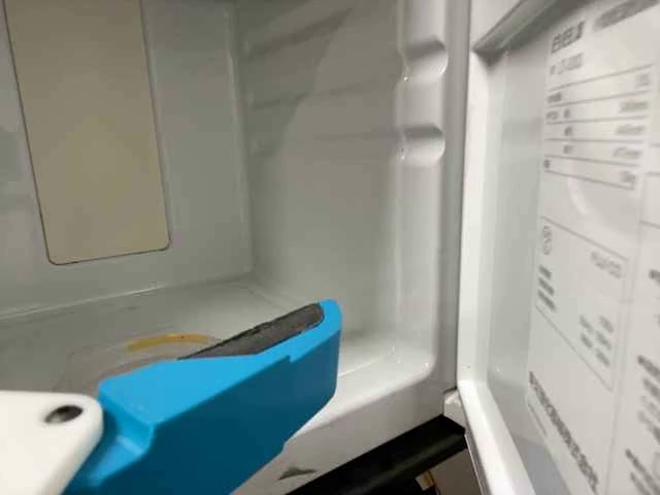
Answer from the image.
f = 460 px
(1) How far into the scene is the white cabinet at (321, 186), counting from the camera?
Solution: Close to 34.6cm.
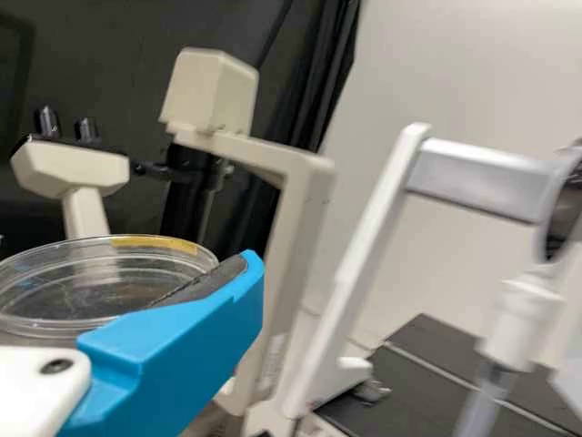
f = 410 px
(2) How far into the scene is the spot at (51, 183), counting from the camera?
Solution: Close to 39.3cm.
